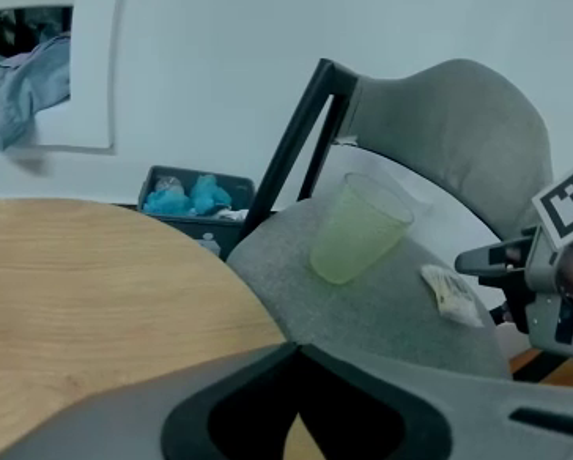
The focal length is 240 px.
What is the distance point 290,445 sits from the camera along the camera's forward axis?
0.120 metres

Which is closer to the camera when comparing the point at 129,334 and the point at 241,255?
the point at 129,334

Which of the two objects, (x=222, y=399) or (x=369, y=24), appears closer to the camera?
(x=222, y=399)

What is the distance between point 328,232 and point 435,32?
0.771m

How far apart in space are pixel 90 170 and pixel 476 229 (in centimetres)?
116.5

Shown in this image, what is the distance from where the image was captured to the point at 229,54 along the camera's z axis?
18.44 inches

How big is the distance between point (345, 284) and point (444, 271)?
0.185 m

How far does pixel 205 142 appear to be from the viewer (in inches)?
23.63

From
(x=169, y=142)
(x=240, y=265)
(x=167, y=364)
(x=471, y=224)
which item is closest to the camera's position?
(x=167, y=364)

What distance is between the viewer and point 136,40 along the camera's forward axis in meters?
0.382

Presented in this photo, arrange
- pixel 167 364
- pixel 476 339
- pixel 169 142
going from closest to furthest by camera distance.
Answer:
pixel 167 364, pixel 476 339, pixel 169 142

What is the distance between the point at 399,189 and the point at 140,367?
33.22 inches

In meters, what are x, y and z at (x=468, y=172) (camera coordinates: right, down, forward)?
(0.379, -0.121, 0.411)

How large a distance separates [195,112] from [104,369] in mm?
580

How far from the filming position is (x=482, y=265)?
0.208 meters

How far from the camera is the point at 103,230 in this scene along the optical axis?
0.610 feet

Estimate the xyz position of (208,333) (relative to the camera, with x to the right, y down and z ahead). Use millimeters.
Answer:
(-56, 74, 160)

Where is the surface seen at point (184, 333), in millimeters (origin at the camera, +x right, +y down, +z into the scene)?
(-72, 72, 153)

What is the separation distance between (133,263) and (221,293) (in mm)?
77

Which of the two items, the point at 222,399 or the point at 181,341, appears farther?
the point at 181,341

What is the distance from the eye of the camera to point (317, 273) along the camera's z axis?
0.821ft

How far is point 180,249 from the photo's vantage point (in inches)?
8.00

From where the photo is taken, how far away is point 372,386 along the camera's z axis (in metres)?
0.066
